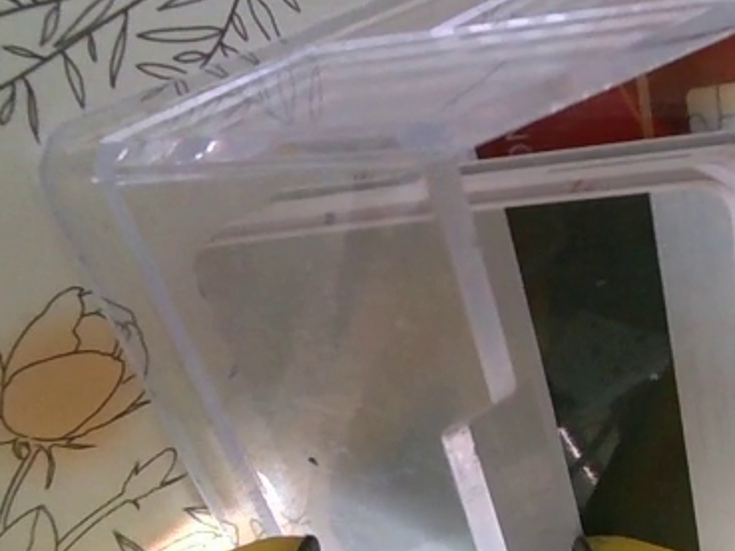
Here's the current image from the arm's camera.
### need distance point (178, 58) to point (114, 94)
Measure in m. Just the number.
0.008

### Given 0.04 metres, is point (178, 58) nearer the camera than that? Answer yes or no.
no

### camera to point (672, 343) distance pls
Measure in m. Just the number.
0.075

